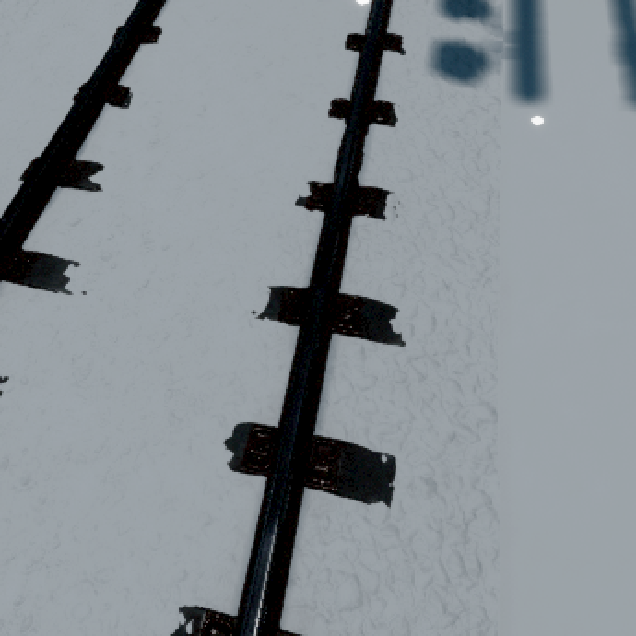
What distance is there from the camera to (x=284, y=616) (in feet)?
8.73

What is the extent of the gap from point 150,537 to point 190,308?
1.20 m

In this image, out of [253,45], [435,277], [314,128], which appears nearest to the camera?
[435,277]

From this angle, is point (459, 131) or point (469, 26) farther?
point (469, 26)

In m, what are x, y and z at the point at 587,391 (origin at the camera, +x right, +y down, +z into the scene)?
(1.36, 0.34, 3.31)

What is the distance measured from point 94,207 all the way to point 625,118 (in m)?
3.78

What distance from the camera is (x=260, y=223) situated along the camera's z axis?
370 cm

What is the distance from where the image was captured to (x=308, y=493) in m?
2.90

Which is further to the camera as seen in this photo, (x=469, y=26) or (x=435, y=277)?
(x=469, y=26)

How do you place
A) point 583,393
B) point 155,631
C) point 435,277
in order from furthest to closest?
point 435,277
point 583,393
point 155,631

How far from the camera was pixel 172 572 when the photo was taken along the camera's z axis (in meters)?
2.72

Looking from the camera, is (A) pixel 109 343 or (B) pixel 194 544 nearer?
(B) pixel 194 544

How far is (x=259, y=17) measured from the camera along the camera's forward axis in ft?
16.1

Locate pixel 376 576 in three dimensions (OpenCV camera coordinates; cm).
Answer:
(23, 107, 278)

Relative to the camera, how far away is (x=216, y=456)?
2.98 meters

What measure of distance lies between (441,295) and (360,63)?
6.30ft

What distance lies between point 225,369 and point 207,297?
19.1 inches

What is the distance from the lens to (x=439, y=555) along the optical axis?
2.86m

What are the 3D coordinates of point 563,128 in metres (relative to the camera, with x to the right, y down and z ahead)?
(1.72, -1.37, 4.25)

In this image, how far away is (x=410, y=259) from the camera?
360 cm

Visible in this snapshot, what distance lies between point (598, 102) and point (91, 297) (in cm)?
382

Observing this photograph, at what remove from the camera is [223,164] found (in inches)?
157

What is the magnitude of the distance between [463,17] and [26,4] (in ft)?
14.2
